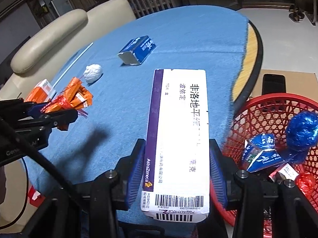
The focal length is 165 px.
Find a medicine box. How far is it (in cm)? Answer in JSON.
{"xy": [179, 138], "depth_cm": 11.0}
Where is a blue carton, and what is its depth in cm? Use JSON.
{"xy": [263, 155], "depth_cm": 25.5}
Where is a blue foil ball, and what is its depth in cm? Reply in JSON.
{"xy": [304, 129], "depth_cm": 19.7}
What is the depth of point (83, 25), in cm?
79.5
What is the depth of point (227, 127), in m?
0.196
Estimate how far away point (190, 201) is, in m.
0.086
